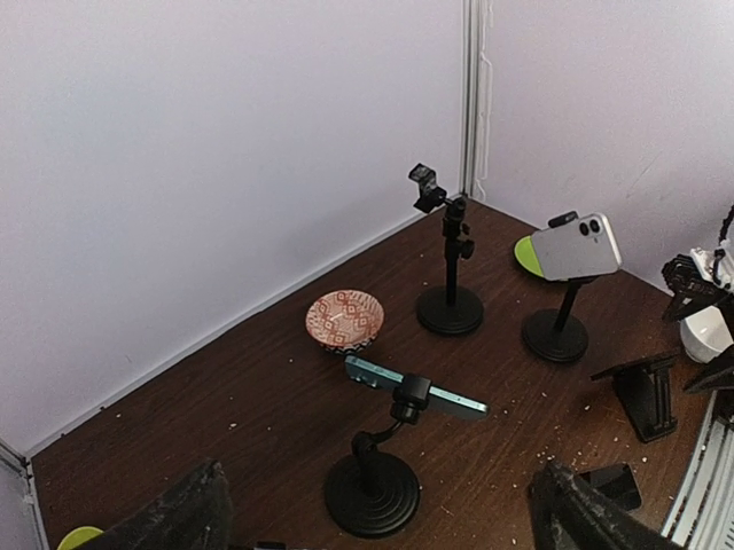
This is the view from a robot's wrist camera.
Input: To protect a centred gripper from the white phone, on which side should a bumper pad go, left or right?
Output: right
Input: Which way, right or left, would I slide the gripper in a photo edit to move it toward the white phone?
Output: right
